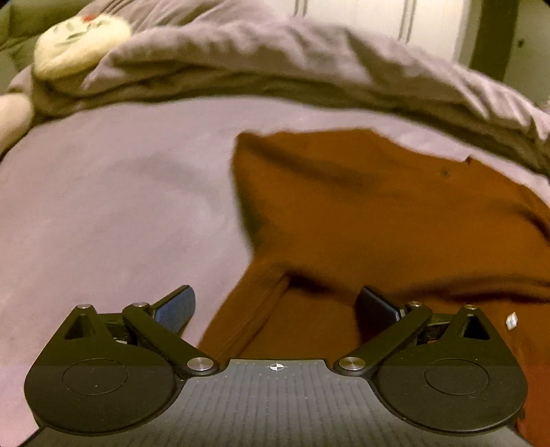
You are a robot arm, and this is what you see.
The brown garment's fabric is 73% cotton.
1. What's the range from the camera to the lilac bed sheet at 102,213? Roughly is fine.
About 19 cm from the camera.
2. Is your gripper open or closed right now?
Open
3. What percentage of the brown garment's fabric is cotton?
73%
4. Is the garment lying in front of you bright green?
No, the garment in front of you is brown.
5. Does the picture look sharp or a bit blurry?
A bit blurry
